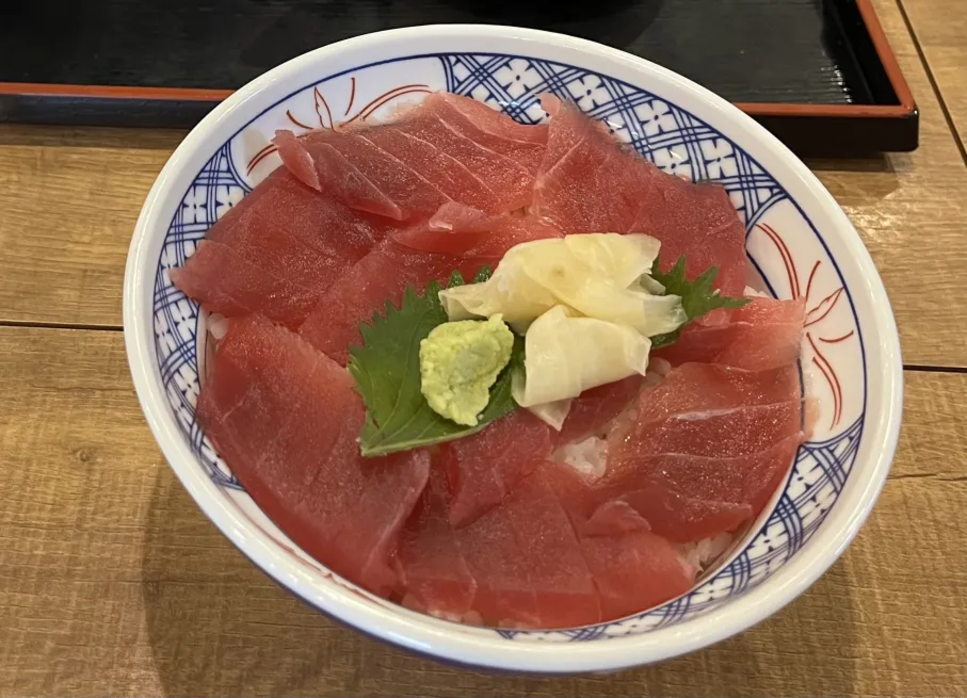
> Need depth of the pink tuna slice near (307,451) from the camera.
~23.3 cm
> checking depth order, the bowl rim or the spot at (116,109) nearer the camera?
the bowl rim
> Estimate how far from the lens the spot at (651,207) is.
~27.2 cm
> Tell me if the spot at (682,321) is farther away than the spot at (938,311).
no
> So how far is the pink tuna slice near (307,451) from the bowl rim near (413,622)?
~4.7 cm
